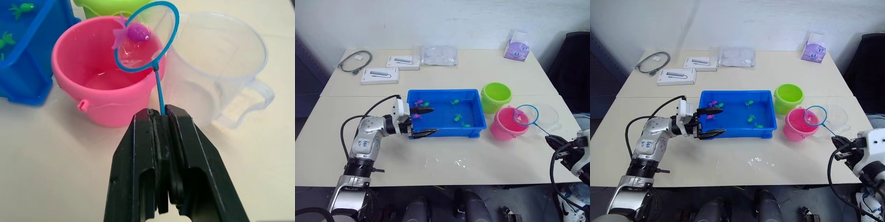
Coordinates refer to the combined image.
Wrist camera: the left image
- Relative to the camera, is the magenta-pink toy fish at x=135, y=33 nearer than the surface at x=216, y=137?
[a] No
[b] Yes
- b
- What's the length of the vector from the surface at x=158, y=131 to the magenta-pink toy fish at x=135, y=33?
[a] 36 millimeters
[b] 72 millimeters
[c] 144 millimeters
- c
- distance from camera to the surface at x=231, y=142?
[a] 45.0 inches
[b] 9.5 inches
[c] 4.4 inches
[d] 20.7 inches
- b
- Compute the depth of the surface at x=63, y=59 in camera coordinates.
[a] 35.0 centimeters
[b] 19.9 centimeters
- b
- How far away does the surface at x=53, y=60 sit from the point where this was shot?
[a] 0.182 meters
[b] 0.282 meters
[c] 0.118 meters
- a
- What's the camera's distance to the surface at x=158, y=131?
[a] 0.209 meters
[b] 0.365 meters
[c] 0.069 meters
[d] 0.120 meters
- c
